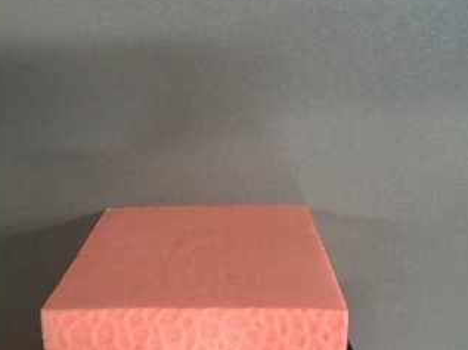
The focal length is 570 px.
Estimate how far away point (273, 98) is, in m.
0.157
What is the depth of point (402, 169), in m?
0.164
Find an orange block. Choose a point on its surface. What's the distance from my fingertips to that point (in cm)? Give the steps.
Where the fingertips would meet: at (208, 330), depth ≈ 16.4 cm
Orange block: at (194, 322), depth ≈ 11.0 cm
Ahead = object depth - fingertip depth = 11.0 - 16.4 = -5.4 cm
Right of the fingertips ≈ 0.1 cm
Down from the fingertips ≈ -2.1 cm
Distance = sqrt(ahead^2 + right^2 + down^2) = sqrt((-5.4)^2 + 0.1^2 + (-2.1)^2) = 5.8 cm
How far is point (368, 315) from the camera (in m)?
0.175
